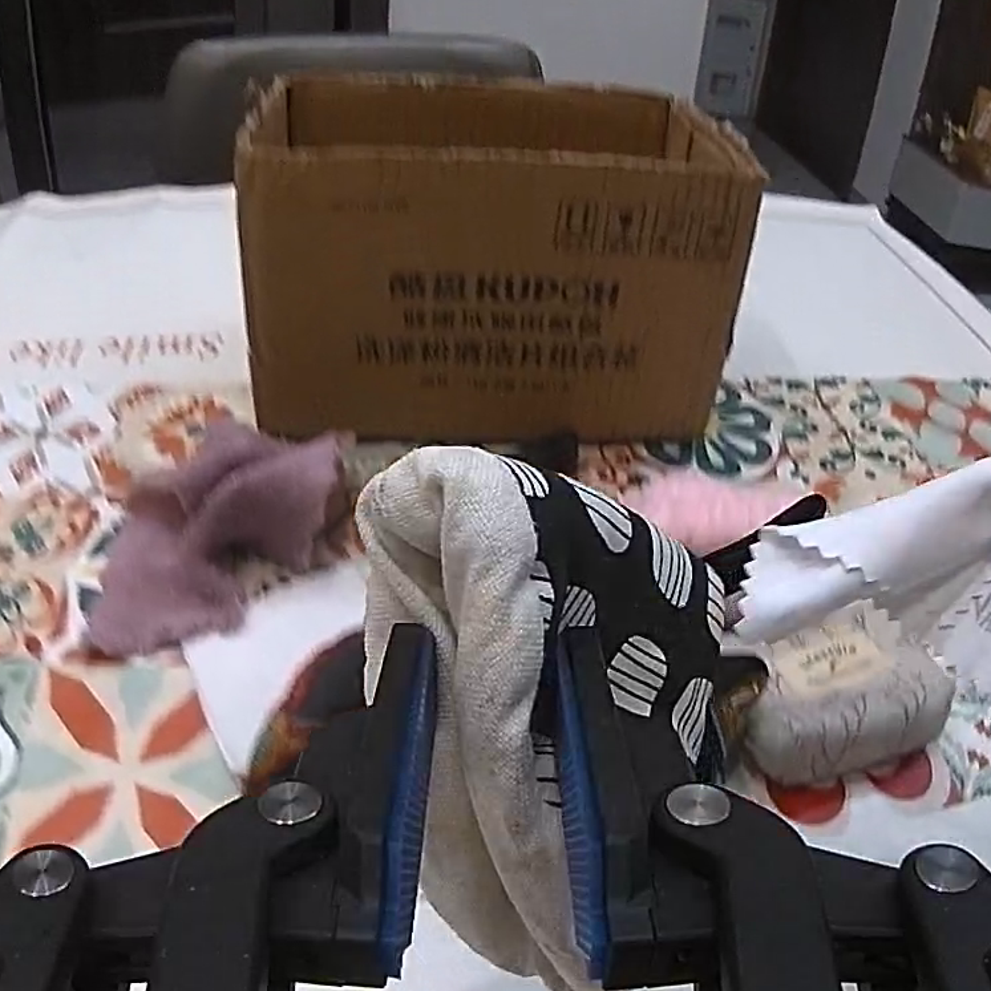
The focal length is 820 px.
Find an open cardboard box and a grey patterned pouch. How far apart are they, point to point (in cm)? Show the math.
Open cardboard box: at (501, 284), depth ≈ 35.4 cm
Grey patterned pouch: at (846, 696), depth ≈ 27.5 cm
Offset across the image ≈ 20.8 cm
Depth offset = 35.4 − 27.5 = 7.9 cm
Straight-line distance = √(offset across the image² + depth offset²) = √(20.8² + 7.9²) = 22.2 cm
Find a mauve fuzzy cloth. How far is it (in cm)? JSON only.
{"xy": [222, 537], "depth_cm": 31.4}
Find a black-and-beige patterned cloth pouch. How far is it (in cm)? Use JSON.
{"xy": [501, 563], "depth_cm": 10.8}
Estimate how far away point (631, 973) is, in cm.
6.1
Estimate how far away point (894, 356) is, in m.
0.523
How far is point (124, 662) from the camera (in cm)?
29.6
